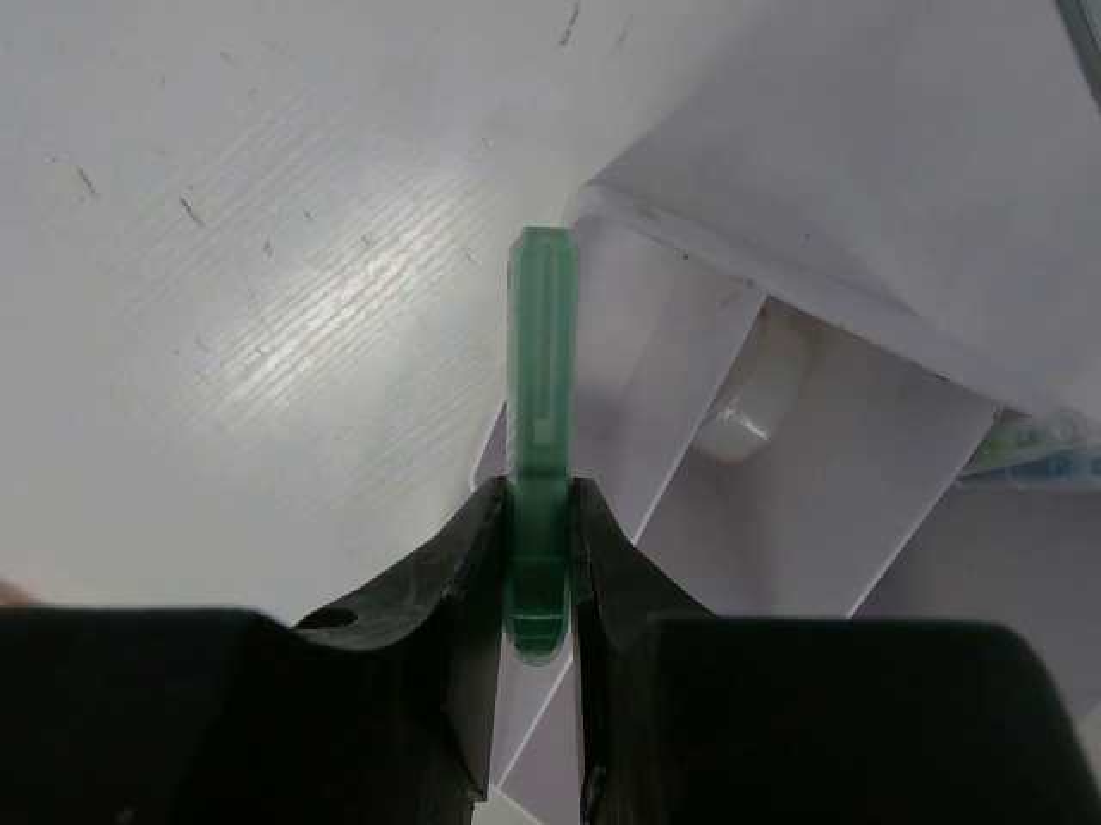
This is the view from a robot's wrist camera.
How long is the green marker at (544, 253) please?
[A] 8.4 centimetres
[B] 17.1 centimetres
[A] 8.4 centimetres
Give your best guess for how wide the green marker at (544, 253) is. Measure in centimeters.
1.2 centimetres.
